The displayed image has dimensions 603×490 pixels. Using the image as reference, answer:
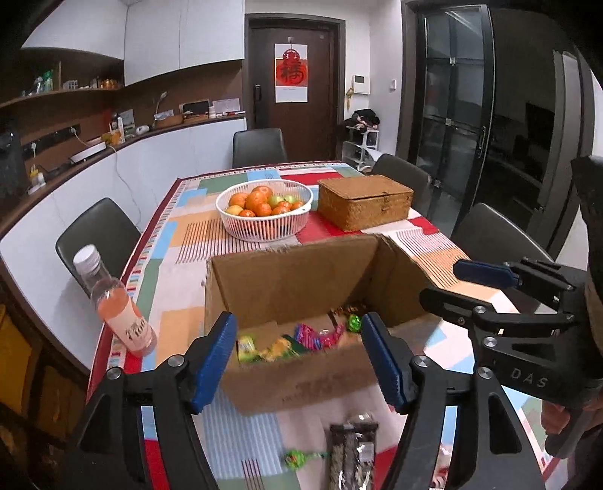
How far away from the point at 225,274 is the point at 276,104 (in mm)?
2277

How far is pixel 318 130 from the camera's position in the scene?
222.0 centimetres

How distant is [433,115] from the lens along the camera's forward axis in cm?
131.7

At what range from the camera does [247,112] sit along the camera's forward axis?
1794mm

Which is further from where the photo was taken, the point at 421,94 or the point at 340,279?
the point at 421,94

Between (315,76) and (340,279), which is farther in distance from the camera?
(315,76)

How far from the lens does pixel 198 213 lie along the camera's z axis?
0.69 metres

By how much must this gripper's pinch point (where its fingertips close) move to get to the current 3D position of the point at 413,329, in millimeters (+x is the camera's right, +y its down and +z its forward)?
(104, 32, 54)

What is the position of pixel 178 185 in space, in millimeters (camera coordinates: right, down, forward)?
(-559, -329, 934)

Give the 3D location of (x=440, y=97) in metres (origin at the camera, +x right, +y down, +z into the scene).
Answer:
(1.049, -1.185, 1.176)

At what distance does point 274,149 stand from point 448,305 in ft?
5.46

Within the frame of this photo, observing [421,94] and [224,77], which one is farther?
[224,77]

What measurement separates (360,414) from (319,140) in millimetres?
2531

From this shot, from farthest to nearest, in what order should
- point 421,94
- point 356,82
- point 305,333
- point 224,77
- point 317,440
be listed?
point 356,82, point 224,77, point 421,94, point 305,333, point 317,440

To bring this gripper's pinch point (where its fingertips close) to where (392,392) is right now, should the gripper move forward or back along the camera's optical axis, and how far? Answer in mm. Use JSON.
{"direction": "back", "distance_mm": 60}

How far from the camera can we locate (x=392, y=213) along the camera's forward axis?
2.013ft

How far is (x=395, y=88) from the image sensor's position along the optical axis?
1.48 meters

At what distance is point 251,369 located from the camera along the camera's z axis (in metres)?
0.16

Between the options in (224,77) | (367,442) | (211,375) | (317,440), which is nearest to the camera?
(211,375)

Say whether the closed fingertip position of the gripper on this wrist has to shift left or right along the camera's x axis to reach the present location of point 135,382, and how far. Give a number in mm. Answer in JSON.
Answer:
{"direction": "left", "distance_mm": 65}

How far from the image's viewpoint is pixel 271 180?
69.4cm

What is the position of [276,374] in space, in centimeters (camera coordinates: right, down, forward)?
(-1.8, 9.4, 16.8)

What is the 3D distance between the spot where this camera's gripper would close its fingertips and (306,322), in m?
0.24

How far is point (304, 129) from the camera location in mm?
2186

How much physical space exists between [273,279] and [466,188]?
1.56m

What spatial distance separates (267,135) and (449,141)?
1.35 meters

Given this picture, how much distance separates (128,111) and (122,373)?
243.2 cm
